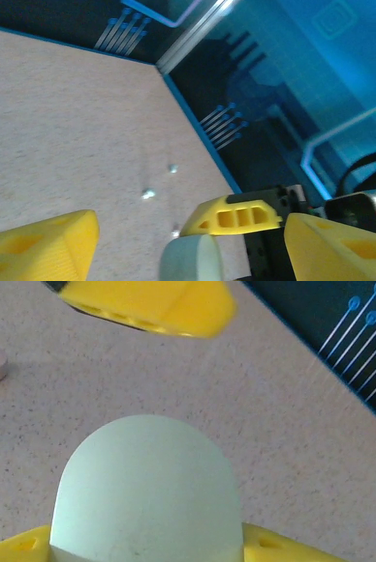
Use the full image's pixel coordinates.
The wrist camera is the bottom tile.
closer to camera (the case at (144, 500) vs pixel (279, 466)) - the case at (144, 500)
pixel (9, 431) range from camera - 14.2 in
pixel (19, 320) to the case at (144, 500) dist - 18.7 in
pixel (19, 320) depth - 18.8 in
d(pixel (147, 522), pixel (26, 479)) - 11.5 in
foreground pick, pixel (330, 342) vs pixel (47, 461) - pixel (47, 461)
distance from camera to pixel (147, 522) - 3.1 in
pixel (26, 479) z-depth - 13.1 in
